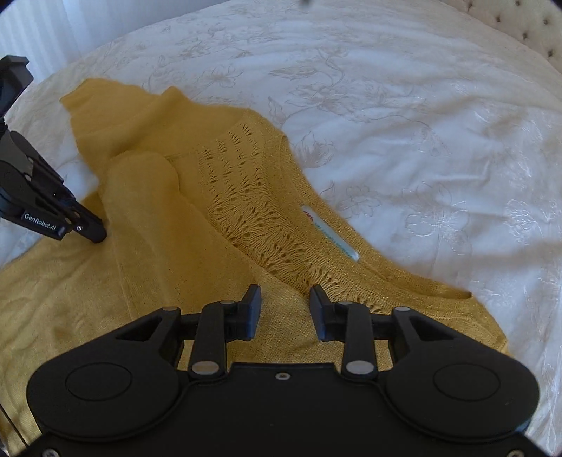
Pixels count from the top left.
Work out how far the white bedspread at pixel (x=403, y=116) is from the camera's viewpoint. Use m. About 0.243 m
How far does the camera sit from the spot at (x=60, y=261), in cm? About 17.0 cm
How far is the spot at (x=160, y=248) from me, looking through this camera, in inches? About 6.9 in
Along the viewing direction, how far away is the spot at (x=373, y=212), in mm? About 184 mm
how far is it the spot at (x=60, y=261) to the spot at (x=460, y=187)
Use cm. About 36.5 cm
